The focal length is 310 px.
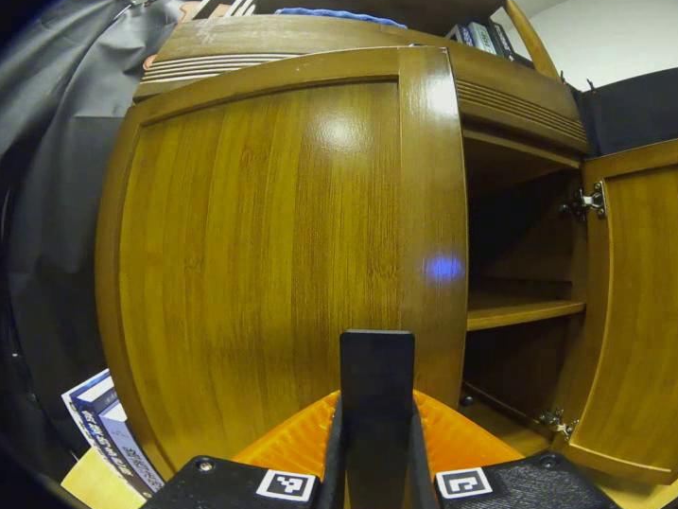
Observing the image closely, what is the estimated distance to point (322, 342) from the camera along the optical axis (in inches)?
6.05

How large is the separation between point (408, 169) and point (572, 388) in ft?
1.40

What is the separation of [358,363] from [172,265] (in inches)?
5.41

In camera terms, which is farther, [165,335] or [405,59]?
[165,335]

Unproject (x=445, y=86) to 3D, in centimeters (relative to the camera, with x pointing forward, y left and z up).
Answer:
(13.5, -5.6, 10.6)

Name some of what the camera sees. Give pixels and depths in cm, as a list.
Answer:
- bare inner shelf (521, 312): 28.5 cm

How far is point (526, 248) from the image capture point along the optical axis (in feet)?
1.39

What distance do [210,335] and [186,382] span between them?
53mm

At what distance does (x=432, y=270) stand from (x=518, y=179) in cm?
37.3

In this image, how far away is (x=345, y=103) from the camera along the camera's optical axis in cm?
14.9

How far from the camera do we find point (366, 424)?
10.5 centimetres

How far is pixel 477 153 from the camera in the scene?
11.99 inches

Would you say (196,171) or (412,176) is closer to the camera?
(412,176)

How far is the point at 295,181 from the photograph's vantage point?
157 mm

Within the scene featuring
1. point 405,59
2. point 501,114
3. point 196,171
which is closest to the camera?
point 405,59

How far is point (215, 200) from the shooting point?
16.8 cm

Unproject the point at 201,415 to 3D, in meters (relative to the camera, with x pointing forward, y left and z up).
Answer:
(0.175, 0.104, -0.131)

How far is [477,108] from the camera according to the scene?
0.25 m
